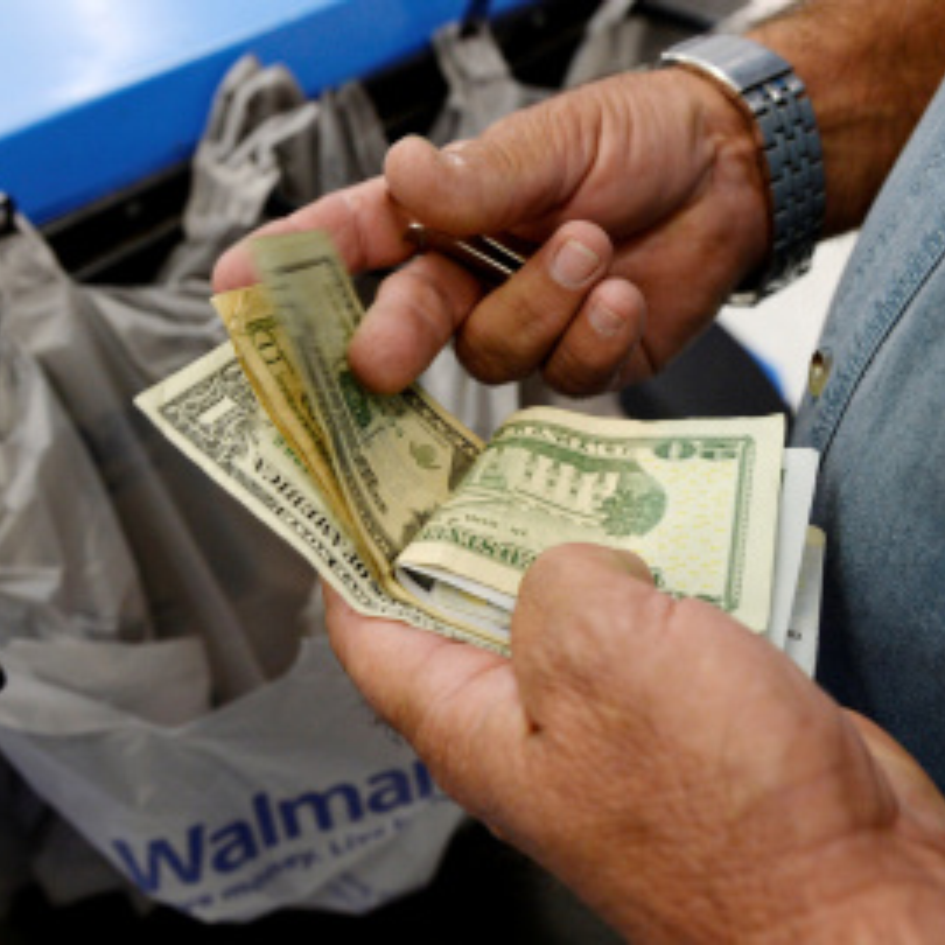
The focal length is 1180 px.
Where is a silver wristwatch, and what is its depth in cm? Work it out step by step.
Position in the image: (778, 145)
Edges: (736, 36), (806, 271)
Span in pixels = √((806 − 736)² + (271 − 36)²) = 245 px
Actual span ≈ 6.3 cm
Distance = focal length × actual span / span in pixels = 1180 × 6.3 / 245 = 30.3 cm
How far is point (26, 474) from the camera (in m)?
0.29
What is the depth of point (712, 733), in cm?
17.6
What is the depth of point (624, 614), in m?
0.19
